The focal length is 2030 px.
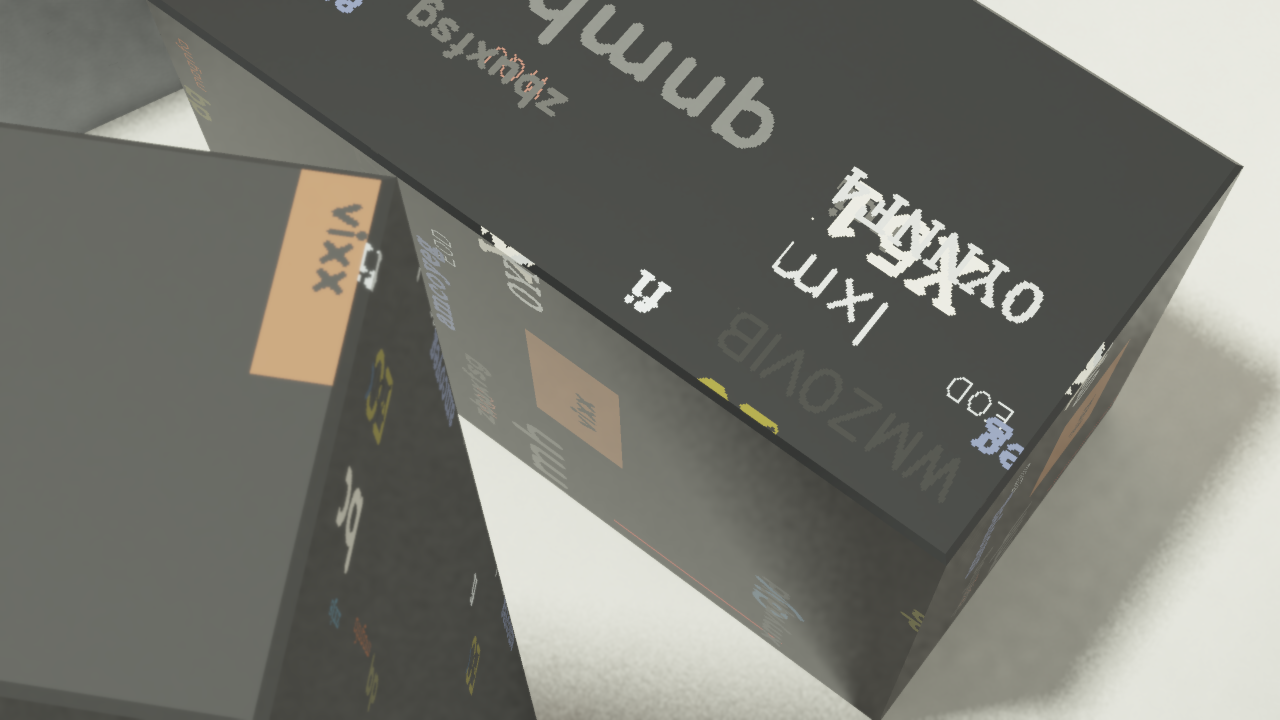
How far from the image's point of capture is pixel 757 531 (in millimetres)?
259

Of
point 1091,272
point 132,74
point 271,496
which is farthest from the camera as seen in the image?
point 132,74

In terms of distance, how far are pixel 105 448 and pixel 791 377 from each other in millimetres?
115

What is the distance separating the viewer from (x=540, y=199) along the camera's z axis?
0.240m

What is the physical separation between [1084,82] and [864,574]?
0.214 feet

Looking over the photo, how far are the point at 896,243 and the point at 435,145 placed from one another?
5.6cm

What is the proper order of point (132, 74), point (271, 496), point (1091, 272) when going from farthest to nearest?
1. point (132, 74)
2. point (1091, 272)
3. point (271, 496)

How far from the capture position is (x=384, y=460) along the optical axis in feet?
0.476

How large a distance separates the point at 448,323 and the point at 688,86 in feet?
0.174

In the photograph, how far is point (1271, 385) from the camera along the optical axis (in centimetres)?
31.5

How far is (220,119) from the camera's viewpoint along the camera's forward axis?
0.272m

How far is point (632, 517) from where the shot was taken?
0.963ft

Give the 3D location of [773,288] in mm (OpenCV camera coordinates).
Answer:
(15, -8, 235)

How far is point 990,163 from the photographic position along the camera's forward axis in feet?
0.791

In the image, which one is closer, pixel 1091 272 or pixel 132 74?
pixel 1091 272

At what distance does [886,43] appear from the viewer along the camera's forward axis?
0.248 meters

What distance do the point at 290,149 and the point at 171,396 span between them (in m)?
0.138

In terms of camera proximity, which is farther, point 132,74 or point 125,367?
point 132,74

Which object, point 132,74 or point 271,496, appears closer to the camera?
point 271,496

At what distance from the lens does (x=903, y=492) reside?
0.225m

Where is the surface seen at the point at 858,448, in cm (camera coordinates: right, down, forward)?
(2.4, 1.0, 22.7)

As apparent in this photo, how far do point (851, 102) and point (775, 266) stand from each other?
0.079 feet

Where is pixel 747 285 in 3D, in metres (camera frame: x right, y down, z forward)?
(0.012, -0.009, 0.235)
